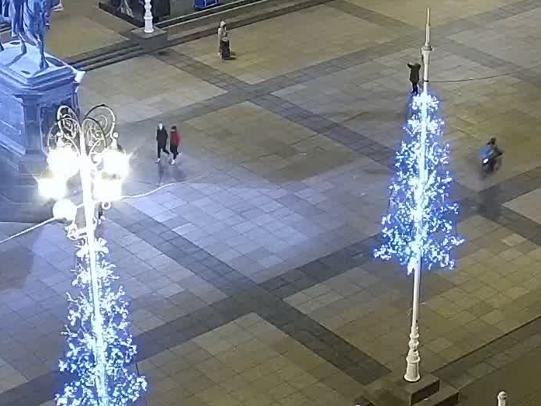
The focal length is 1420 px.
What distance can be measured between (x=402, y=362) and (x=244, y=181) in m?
10.9

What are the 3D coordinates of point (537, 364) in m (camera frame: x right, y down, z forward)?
(6.82, 4.12, 36.08)

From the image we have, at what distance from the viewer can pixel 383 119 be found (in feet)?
161

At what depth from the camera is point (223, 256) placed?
40.8 m

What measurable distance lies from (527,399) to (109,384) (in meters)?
10.2

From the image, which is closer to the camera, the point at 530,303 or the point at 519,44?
the point at 530,303

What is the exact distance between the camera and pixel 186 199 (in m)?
43.8

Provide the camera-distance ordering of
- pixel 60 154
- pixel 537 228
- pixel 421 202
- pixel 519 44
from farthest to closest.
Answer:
pixel 519 44, pixel 537 228, pixel 421 202, pixel 60 154

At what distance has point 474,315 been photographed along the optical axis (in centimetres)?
3811

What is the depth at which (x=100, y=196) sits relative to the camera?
26225mm

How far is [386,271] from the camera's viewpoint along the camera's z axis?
39.9 meters

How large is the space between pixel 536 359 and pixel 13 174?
1725 cm

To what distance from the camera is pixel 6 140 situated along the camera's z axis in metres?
44.6

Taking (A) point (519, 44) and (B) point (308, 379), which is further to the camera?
(A) point (519, 44)

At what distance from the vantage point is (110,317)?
37.5m

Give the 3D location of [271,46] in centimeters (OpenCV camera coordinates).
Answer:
(4, -598, 5514)

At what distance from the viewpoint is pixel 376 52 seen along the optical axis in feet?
179

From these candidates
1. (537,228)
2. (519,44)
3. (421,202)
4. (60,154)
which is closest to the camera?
(60,154)

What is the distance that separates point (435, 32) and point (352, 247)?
1751 centimetres

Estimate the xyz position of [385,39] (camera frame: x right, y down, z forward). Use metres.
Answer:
(4.48, -6.34, 55.86)

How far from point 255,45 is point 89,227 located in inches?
1179

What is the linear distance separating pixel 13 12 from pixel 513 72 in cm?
1923

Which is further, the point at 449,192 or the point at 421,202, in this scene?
the point at 449,192
